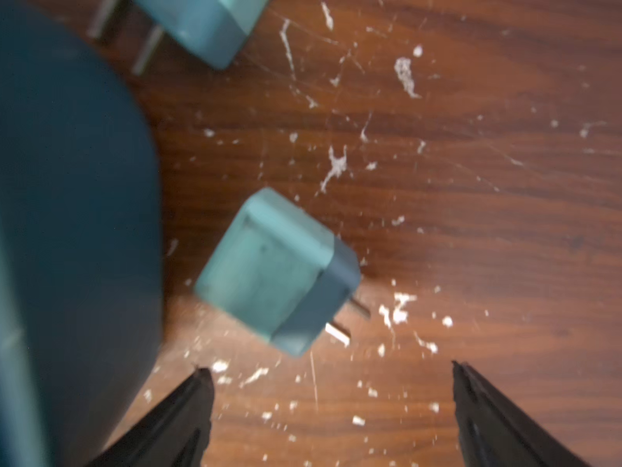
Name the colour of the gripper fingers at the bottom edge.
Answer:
Dark grey or black
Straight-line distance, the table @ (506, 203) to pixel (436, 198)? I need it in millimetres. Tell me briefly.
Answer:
Looks like 29 millimetres.
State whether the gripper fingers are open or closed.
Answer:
The gripper fingers are open, with a wide gap between them.
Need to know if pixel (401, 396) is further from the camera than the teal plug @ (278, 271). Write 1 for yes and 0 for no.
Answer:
1
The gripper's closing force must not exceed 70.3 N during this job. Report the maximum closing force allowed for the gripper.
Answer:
70.3 N
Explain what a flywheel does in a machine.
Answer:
A flywheel stores rotational energy and smooths out changes in a machine's speed.
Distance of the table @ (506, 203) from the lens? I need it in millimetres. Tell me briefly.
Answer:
That's 107 millimetres.
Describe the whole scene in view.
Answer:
A small teal plug-like block with two metal prongs lies on a worn, reddish-brown wood-grain surface. Part of a similar pronged piece shows at the top, and a large dark blue-teal object fills the left side. Two dark gripper fingers reach in from the bottom edge.
